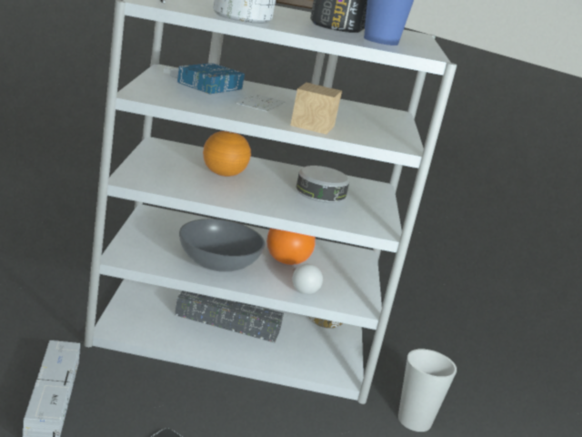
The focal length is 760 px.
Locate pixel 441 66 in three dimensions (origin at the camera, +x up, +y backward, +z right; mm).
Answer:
(206, -1034, 203)

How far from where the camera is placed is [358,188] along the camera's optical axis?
1323 mm

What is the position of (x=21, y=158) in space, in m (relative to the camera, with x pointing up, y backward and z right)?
(0.155, -1.940, -0.700)

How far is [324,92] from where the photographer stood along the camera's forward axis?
43.30 inches

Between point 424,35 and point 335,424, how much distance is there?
64.4 cm

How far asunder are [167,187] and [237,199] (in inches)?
4.34

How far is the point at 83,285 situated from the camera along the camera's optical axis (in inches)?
55.56

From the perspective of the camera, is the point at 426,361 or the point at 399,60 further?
the point at 426,361

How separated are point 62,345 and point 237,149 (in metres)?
0.412

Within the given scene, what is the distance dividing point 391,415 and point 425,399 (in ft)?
0.267

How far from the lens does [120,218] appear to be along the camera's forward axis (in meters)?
1.718

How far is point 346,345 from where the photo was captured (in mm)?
1360

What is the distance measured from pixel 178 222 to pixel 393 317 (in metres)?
0.474

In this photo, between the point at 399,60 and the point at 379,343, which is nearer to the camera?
the point at 399,60

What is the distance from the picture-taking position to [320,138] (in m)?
1.083

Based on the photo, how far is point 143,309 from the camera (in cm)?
134.0

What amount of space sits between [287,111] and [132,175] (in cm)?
26.4

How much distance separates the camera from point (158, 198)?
1134 millimetres

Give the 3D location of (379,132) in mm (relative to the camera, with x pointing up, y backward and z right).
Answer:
(131, -1166, 135)

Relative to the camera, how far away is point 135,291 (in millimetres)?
1393
